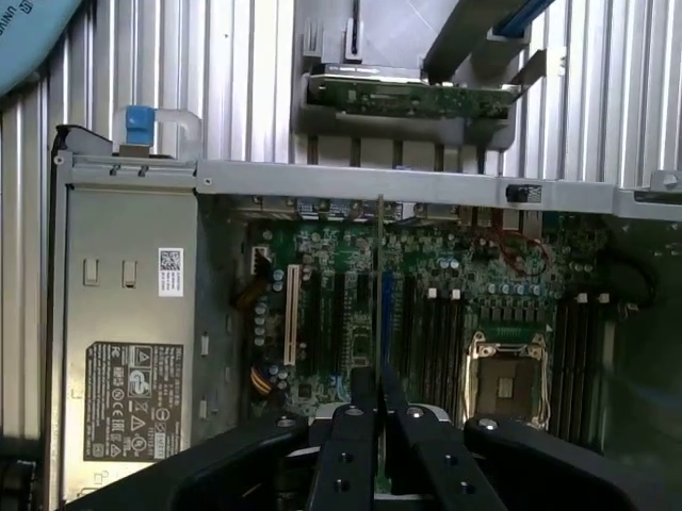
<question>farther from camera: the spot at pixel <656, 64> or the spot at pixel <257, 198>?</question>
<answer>The spot at pixel <656, 64></answer>
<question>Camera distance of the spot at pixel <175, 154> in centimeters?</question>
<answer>About 37.6cm</answer>
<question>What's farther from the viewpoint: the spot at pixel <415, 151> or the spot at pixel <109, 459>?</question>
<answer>The spot at pixel <415, 151></answer>
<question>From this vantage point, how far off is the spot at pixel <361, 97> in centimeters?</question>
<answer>About 33.5cm</answer>
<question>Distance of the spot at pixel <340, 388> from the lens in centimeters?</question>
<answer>About 37.6cm</answer>
